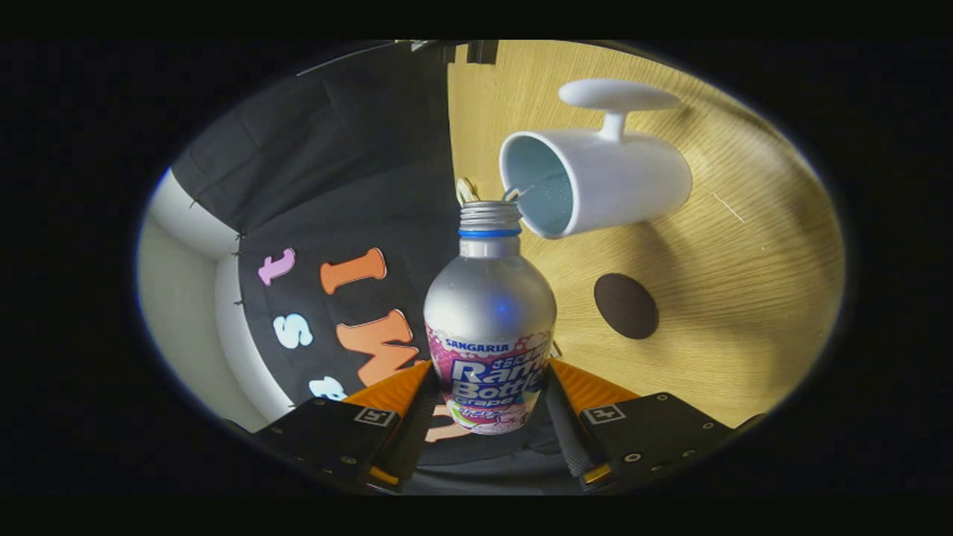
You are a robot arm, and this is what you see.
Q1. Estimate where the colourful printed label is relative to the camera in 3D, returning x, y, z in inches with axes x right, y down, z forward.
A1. (0.1, 1.8, 3.8)

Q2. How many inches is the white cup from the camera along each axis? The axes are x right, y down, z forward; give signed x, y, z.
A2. (1.9, -1.7, 2.8)

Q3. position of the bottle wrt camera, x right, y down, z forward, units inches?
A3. (0.2, 0.4, 3.6)

